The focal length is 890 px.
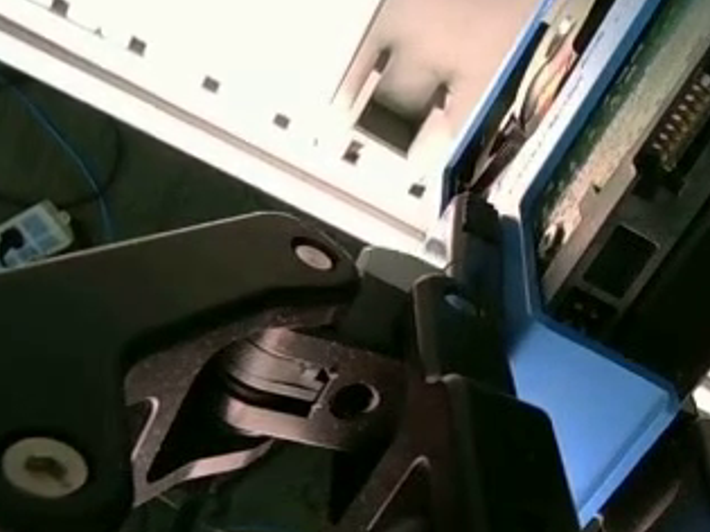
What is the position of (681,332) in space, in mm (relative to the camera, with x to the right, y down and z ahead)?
(46, 9, 120)

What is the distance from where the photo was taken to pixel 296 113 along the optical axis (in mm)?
486

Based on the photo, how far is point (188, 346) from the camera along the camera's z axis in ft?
0.307

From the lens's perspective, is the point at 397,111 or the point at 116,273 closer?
the point at 116,273

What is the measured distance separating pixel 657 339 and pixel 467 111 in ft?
1.164

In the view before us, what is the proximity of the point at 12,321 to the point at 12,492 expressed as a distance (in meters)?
0.020

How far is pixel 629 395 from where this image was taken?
0.120m

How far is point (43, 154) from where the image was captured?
1433mm

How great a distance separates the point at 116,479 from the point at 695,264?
80 millimetres

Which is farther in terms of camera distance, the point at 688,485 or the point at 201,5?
the point at 201,5

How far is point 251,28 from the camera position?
47.1cm

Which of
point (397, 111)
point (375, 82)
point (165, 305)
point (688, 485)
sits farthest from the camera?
point (397, 111)

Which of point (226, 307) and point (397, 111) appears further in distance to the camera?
point (397, 111)

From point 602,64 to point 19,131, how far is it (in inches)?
54.53

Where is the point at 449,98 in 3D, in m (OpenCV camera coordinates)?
(0.049, -0.085, 0.463)

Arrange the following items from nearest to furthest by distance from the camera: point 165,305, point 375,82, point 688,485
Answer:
point 165,305 < point 688,485 < point 375,82

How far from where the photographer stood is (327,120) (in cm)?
48.5

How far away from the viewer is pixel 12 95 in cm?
140.0

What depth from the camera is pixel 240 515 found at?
1651 mm

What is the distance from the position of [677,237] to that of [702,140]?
13mm

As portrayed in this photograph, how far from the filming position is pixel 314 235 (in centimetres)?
11.7

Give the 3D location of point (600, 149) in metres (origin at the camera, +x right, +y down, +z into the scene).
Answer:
(0.039, -0.018, 0.139)
